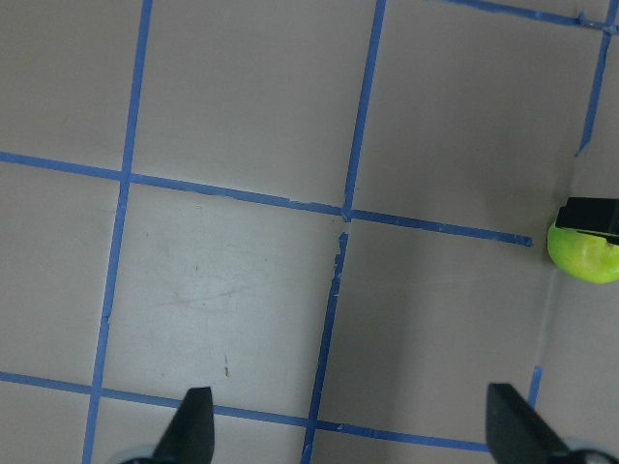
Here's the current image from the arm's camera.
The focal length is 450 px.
<question>how far to strafe and how far to raise or lower to aim at the apple</question>
<answer>24.8 cm right, 0.5 cm up.</answer>
<question>Is the apple beyond where the jaws end up after a 61 cm advance along their pointing direction?</question>
<answer>No.</answer>
